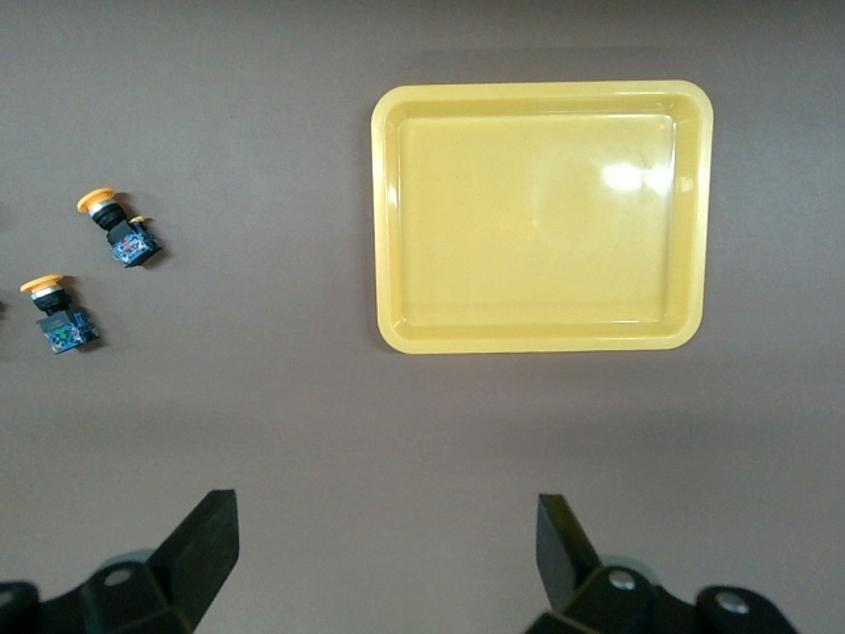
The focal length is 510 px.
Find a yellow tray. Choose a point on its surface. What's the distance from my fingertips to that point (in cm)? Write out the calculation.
Where the fingertips would meet: pixel (392, 505), depth ≈ 16.4 cm
Yellow tray: pixel (541, 208), depth ≈ 53.4 cm
Ahead = object depth - fingertip depth = 53.4 - 16.4 = 37.0 cm
Right of the fingertips ≈ 13.2 cm
Down from the fingertips ≈ -17.6 cm
Total distance = √(ahead² + right² + down²) = √(37.0² + 13.2² + (-17.6)²) = 43.0 cm
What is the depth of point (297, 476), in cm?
58.3
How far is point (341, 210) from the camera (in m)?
0.539
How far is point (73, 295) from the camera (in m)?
0.557
